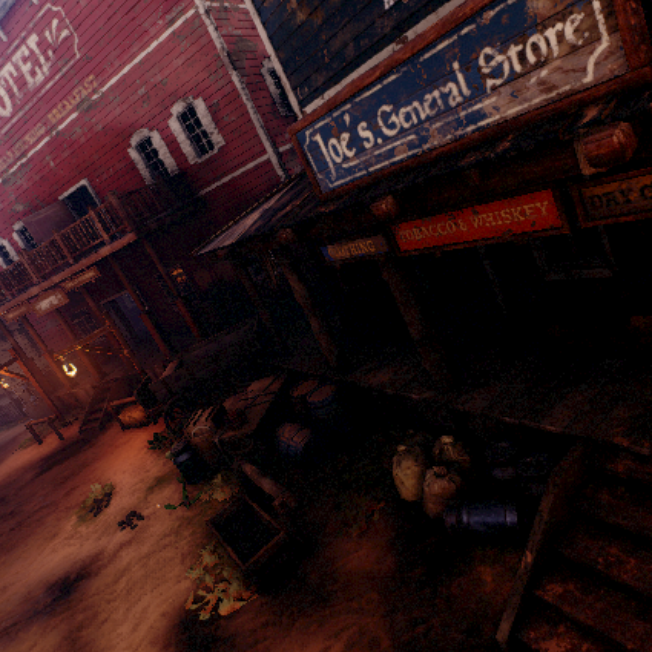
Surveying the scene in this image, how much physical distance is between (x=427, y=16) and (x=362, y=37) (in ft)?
3.72

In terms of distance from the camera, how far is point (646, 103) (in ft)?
8.52

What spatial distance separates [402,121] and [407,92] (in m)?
0.25

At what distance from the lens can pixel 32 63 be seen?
15470 millimetres

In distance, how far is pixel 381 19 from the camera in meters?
6.26

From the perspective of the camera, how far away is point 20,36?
15167mm

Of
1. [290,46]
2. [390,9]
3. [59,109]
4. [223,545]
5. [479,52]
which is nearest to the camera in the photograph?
[479,52]

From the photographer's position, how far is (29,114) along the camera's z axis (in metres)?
16.5

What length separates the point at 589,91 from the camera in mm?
2991

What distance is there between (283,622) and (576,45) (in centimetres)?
594

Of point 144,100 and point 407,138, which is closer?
point 407,138

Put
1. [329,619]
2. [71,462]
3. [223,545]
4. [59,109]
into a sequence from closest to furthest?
[329,619]
[223,545]
[71,462]
[59,109]

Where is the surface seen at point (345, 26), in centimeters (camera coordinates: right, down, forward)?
(26, -406, 674)

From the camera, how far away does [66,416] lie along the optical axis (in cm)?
1858

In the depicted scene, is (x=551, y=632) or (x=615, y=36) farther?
(x=551, y=632)

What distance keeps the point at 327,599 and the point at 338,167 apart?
4.76 meters

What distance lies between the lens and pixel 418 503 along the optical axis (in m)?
6.22

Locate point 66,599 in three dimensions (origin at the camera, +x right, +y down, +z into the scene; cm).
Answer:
(-422, 444, 778)

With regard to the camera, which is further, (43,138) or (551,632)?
(43,138)

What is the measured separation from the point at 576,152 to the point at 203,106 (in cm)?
1288

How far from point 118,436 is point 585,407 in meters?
12.8

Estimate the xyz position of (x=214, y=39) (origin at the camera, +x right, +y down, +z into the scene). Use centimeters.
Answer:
(-296, -751, 1286)

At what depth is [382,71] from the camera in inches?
160
